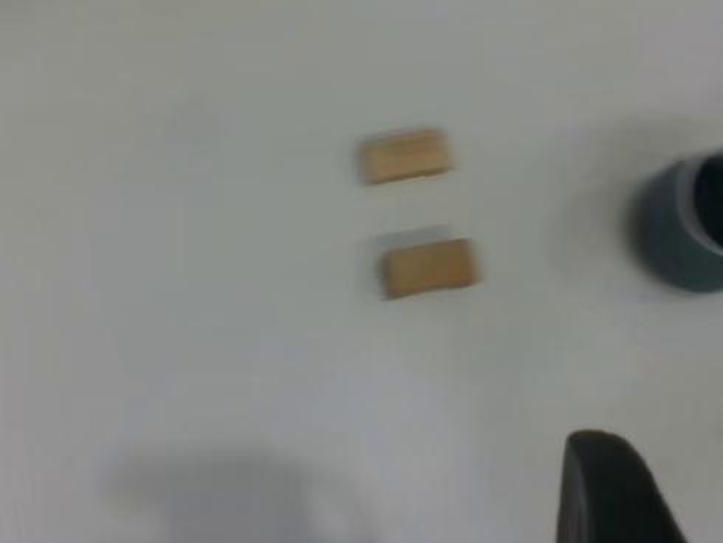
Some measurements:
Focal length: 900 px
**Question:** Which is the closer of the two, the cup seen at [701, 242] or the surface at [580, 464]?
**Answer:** The surface at [580, 464], it seems.

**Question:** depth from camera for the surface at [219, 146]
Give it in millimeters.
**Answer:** 655 mm.

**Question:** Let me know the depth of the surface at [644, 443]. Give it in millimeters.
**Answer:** Around 626 mm.

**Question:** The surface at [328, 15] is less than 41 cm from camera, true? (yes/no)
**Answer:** No.

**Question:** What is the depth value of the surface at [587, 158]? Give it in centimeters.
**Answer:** Approximately 67.2 cm.

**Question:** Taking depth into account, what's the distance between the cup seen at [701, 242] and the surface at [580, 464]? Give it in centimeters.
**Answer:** ~51.5 cm

